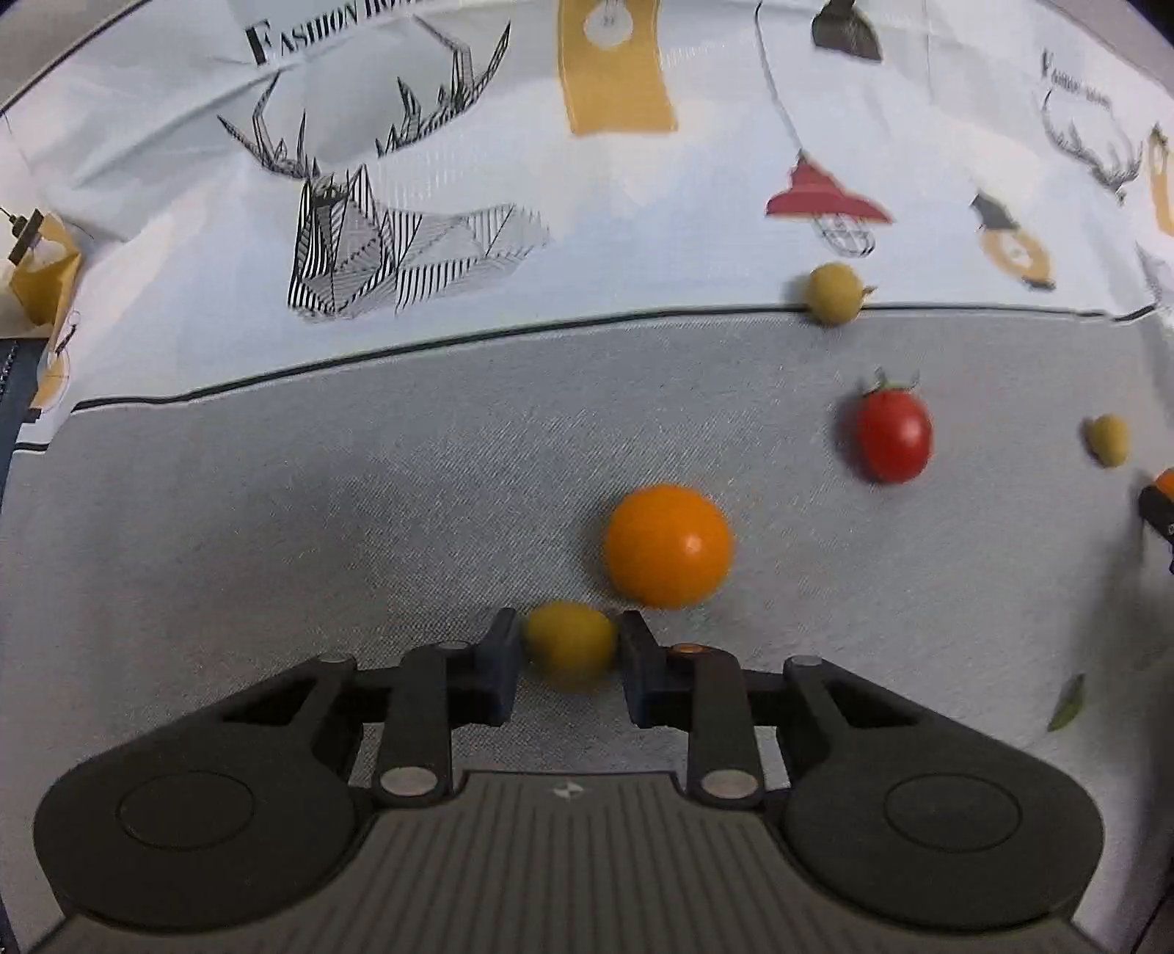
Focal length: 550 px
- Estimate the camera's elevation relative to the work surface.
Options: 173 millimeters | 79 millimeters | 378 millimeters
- 173 millimeters
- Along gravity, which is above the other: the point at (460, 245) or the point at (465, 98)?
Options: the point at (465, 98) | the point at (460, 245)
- the point at (465, 98)
